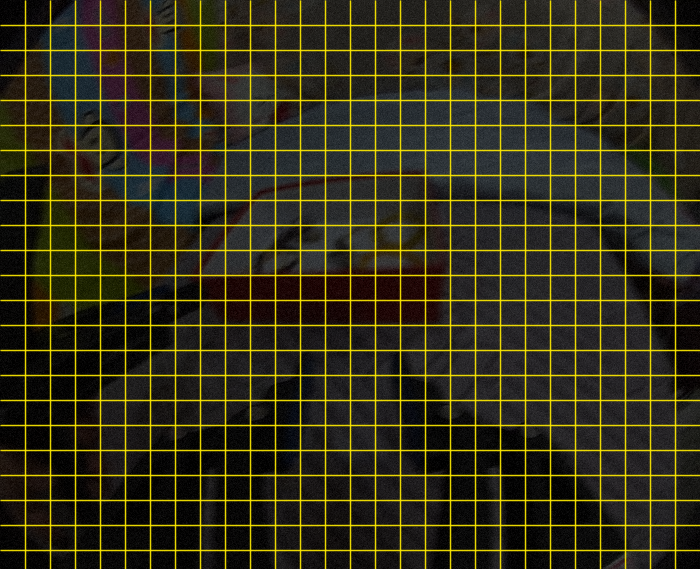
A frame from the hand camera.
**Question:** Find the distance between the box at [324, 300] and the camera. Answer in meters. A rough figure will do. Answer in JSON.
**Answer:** {"estimate_m": 0.22}

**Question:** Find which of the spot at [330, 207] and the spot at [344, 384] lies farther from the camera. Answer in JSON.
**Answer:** {"estimate": "spot at [330, 207]"}

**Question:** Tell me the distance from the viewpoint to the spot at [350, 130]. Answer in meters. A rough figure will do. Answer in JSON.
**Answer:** {"estimate_m": 0.59}

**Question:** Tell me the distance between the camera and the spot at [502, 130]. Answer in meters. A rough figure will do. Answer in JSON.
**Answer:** {"estimate_m": 0.51}

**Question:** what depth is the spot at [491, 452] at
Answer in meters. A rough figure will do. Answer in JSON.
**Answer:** {"estimate_m": 0.06}

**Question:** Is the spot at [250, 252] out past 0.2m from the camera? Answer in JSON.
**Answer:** {"estimate": true}

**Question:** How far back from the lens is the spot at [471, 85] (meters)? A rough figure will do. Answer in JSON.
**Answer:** {"estimate_m": 0.75}

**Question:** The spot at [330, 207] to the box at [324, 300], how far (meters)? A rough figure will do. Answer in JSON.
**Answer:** {"estimate_m": 0.18}

